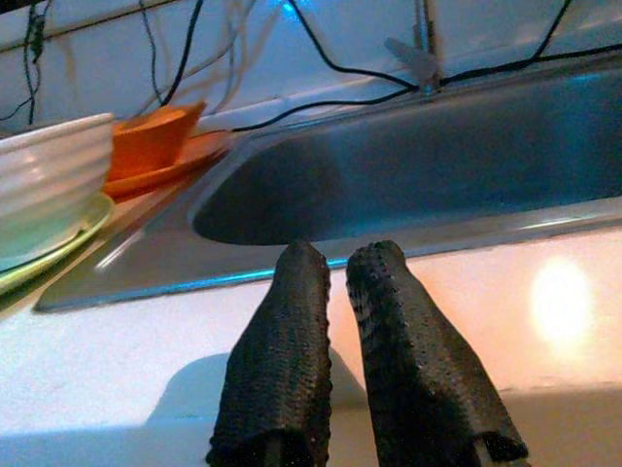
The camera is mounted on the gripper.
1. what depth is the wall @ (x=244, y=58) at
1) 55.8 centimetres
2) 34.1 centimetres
1)
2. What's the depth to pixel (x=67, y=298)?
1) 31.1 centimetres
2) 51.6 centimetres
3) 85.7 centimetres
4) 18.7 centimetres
4)
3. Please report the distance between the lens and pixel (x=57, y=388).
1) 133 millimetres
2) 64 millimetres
1)
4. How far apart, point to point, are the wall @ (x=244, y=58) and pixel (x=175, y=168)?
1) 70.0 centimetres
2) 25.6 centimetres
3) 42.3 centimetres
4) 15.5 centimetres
2)
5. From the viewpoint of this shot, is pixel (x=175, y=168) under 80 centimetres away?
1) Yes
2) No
1)
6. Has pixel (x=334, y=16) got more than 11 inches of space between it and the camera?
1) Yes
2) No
1)
